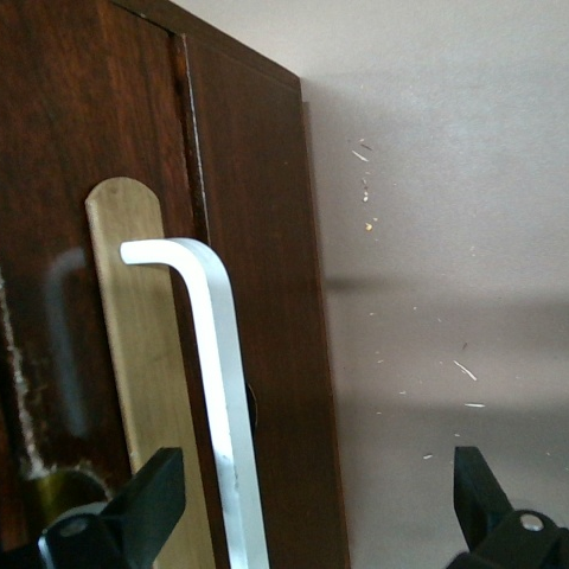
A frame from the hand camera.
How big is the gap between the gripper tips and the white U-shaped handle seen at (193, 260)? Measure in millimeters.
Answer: Distance from the claw tips to the white U-shaped handle seen at (193, 260) is estimated at 84 mm.
